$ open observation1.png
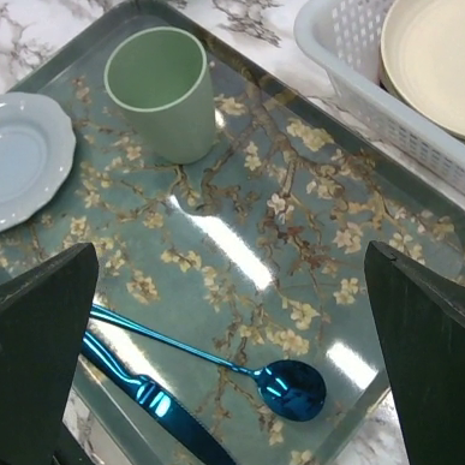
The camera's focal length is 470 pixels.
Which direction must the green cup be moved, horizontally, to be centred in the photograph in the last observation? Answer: right
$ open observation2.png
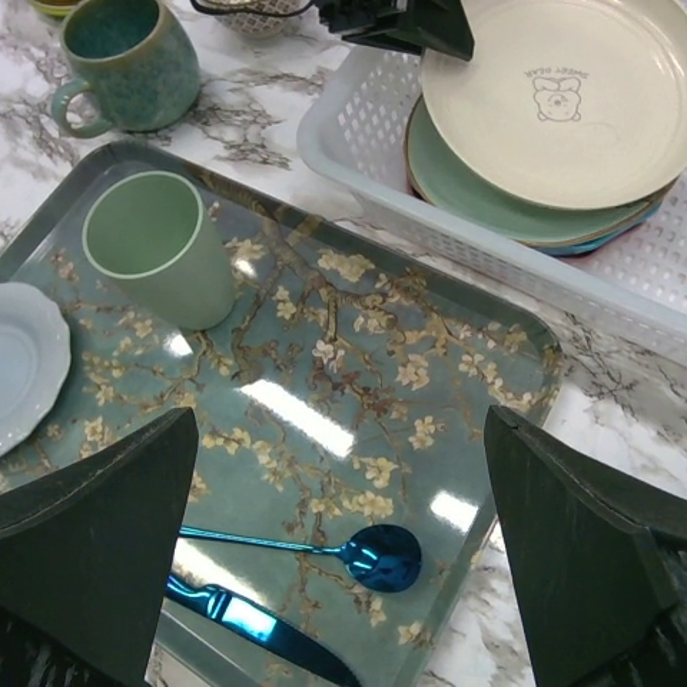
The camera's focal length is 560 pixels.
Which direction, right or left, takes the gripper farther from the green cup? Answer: right
